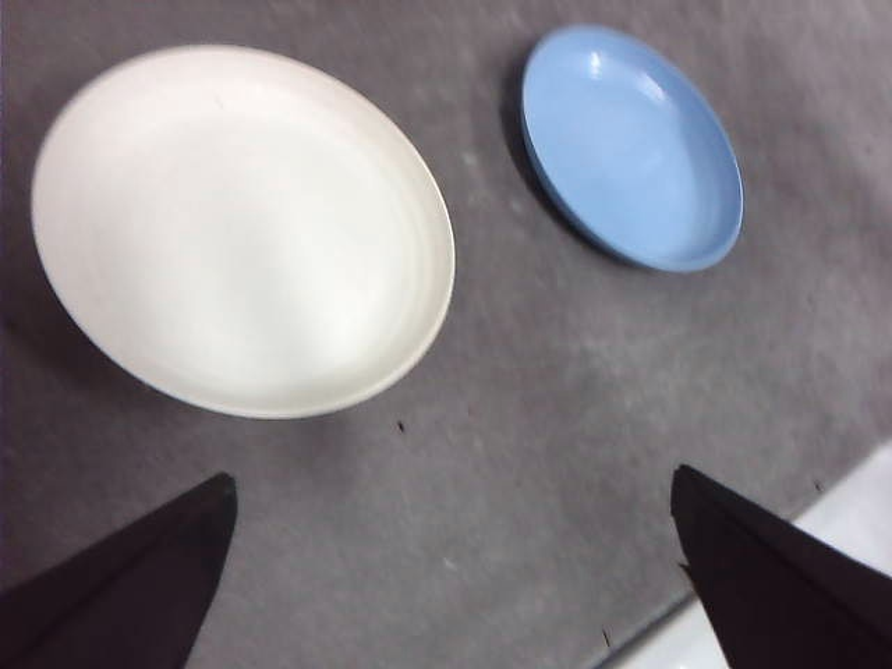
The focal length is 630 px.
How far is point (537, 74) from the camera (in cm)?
45.5
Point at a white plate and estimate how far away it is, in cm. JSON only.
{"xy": [243, 230], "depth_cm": 33.4}
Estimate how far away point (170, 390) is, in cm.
26.9
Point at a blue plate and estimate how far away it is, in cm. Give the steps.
Pixel: (630, 149)
Edges: (542, 40), (719, 261)
Apparent size = √((719 − 542)² + (261 − 40)²) = 283 px
True size ≈ 20.7 cm
Distance = focal length × true size ÷ apparent size = 630 × 20.7 ÷ 283 = 46.1 cm
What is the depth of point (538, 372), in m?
0.388
